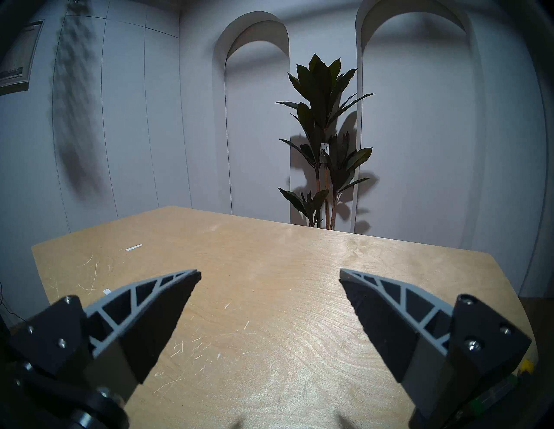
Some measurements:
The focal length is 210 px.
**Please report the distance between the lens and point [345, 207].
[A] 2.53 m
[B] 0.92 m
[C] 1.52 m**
C

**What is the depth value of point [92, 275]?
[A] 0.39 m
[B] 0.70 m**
A

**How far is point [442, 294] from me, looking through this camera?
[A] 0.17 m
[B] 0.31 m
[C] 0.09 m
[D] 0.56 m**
B

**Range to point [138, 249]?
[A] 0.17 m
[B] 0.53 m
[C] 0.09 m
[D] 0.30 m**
B

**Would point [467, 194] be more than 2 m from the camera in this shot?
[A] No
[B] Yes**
A

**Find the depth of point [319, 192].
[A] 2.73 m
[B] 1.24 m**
B

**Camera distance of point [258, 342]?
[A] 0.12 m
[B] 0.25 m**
B

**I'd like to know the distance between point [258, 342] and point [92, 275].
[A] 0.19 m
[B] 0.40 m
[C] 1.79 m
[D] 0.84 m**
B

